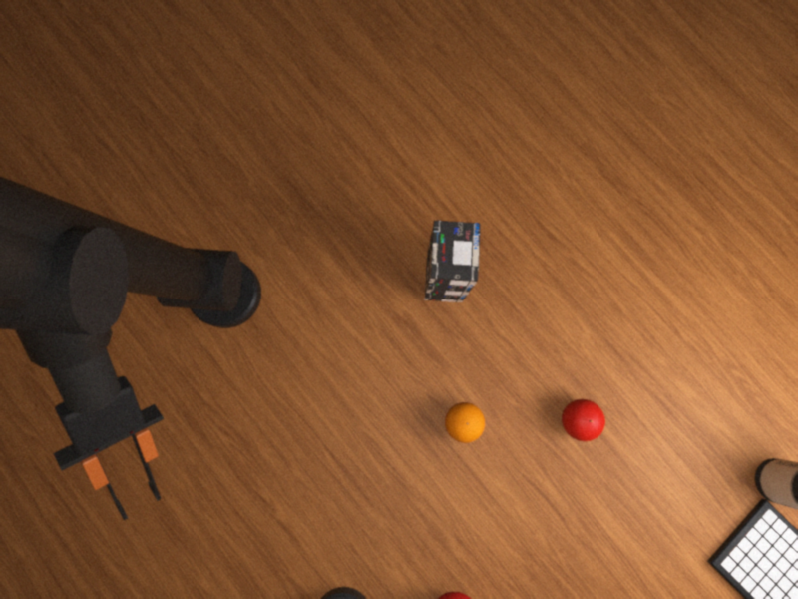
### Work out how far the box seen at (452, 261) is from the camera's viewpoint.
A) 1375mm
B) 2590mm
C) 387mm
D) 730mm
D) 730mm

### Work out how far the spot at (301, 288) is from the camera's viewpoint.
A) 916mm
B) 563mm
A) 916mm

### Work out how far the spot at (452, 307) is from the camera's viewpoint.
A) 611mm
B) 911mm
B) 911mm

### Work out how far the spot at (795, 141) is from the camera's viewpoint.
A) 567mm
B) 336mm
C) 199mm
D) 957mm
D) 957mm

### Work out how far the spot at (384, 217) is from the camera's viewpoint.
A) 936mm
B) 460mm
C) 111mm
D) 226mm
A) 936mm

### Work out how far the spot at (437, 275) is from the camera's viewpoint.
A) 727mm
B) 331mm
C) 1596mm
A) 727mm

### distance camera the spot at (471, 281)
A) 1046mm
B) 735mm
B) 735mm

